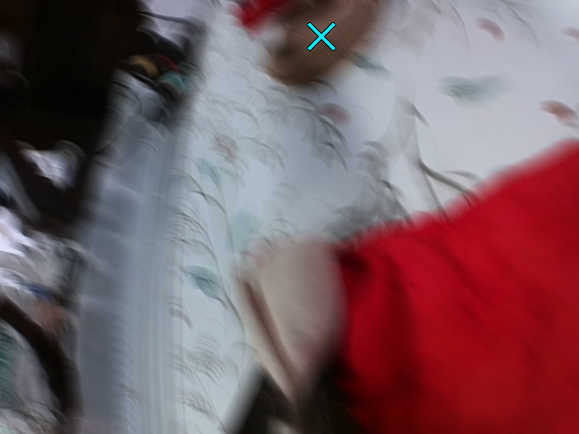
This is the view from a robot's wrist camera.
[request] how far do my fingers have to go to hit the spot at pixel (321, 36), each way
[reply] 1.5 cm to the right, 11.0 cm up and 10.4 cm forward, relative to the hand.
